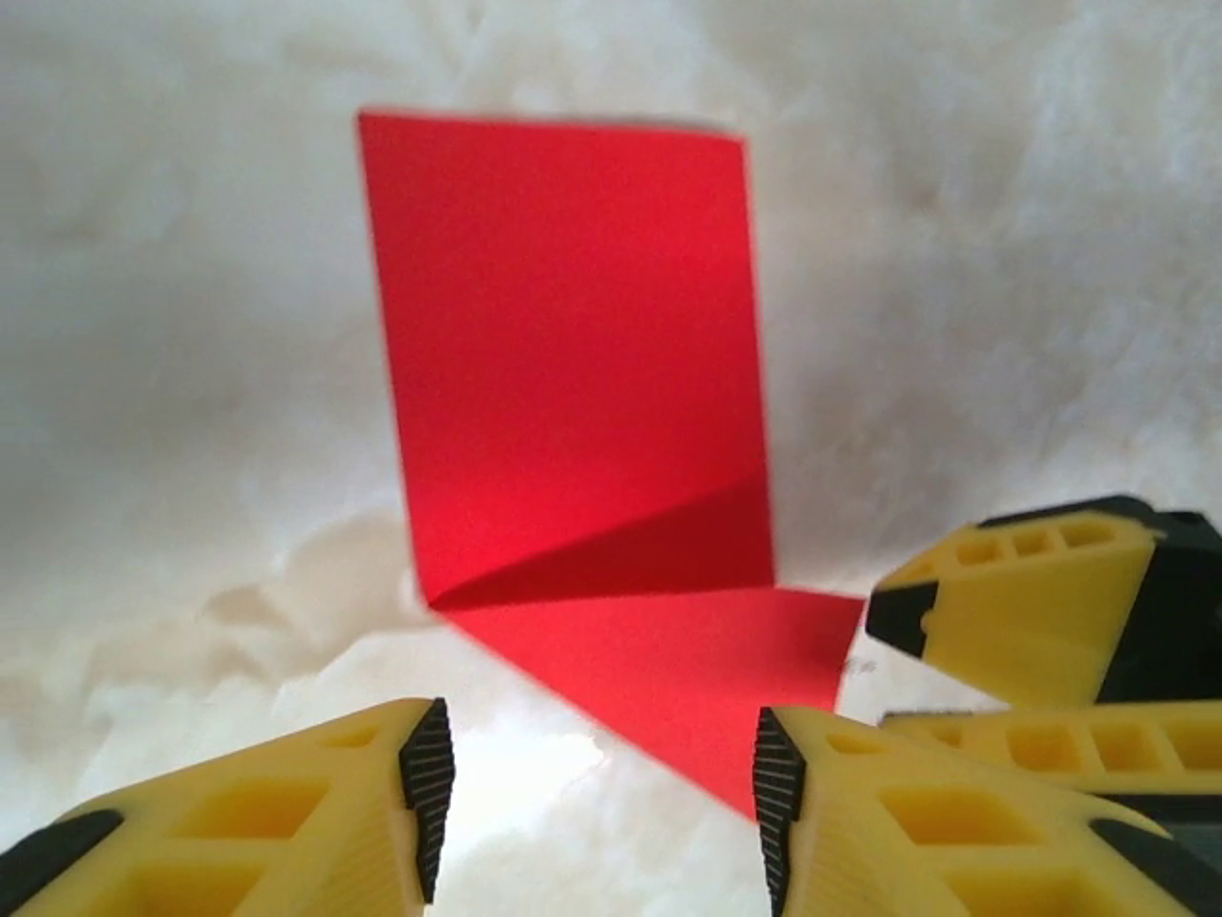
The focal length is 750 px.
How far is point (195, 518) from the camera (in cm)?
13.4
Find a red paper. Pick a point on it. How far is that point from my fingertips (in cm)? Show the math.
Where the fingertips would meet: pixel (604, 739), depth ~ 9.4 cm
Red paper: pixel (566, 281), depth ~ 17.3 cm
Ahead = object depth - fingertip depth = 17.3 - 9.4 = 7.9 cm
Right of the fingertips ~ -0.8 cm
Down from the fingertips ~ -7.6 cm
Total distance = sqrt(ahead**2 + right**2 + down**2) = sqrt(7.9**2 + (-0.8)**2 + (-7.6)**2) = 11.0 cm
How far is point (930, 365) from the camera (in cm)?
24.9
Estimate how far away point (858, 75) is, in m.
0.226
